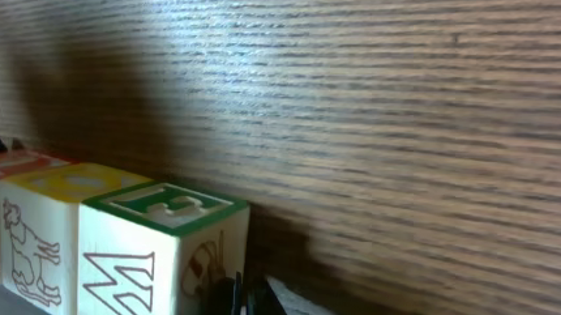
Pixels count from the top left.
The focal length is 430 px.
Q: For the next grasp on the animal drawing at [33, 251], shift left or shift right? Reply in plain English.
A: Pretty sure it's left.
